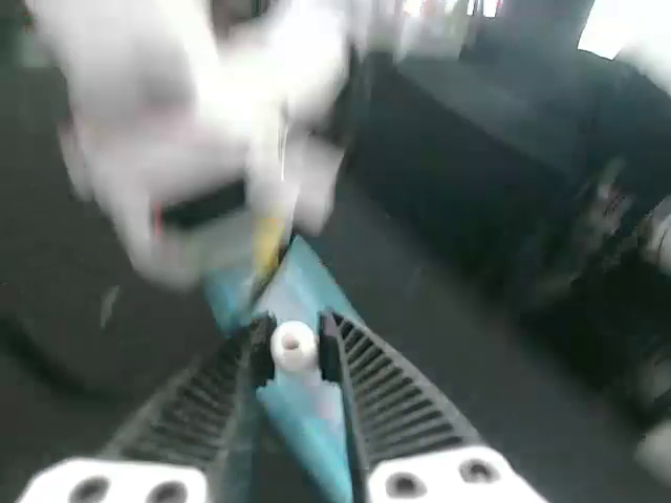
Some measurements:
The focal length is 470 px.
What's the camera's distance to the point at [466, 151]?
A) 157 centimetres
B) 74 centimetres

B)

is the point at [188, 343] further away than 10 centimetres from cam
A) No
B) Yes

B)

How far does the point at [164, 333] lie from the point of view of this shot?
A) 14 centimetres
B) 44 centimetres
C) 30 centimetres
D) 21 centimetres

C)

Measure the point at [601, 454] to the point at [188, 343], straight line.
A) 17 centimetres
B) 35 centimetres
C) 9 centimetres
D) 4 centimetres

B)

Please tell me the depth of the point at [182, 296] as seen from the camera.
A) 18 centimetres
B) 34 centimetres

B)

